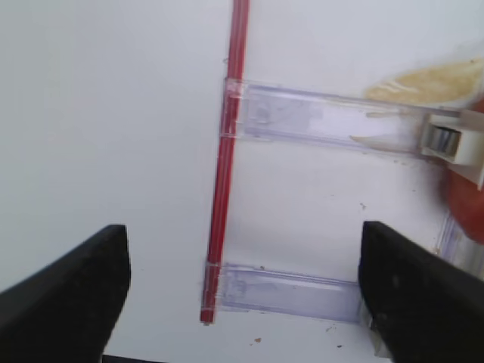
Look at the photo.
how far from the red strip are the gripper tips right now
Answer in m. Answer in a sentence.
The Euclidean distance from the gripper fingertips to the red strip is 0.159 m.

